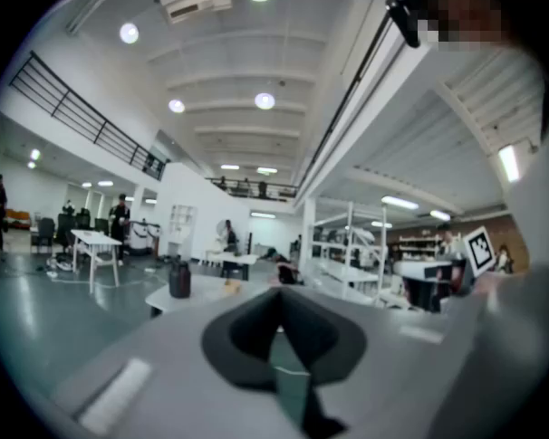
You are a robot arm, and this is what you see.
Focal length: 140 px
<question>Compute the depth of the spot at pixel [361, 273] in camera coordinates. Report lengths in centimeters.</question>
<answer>174.6 cm.</answer>
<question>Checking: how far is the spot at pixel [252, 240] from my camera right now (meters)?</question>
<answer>6.155 m.</answer>
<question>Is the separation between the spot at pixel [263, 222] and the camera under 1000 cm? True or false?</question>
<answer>True.</answer>
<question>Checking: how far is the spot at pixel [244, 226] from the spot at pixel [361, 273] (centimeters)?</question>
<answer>366.2 cm.</answer>
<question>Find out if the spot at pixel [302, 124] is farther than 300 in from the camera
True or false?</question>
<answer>False.</answer>
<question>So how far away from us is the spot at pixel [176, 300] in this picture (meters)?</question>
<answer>0.601 m.</answer>
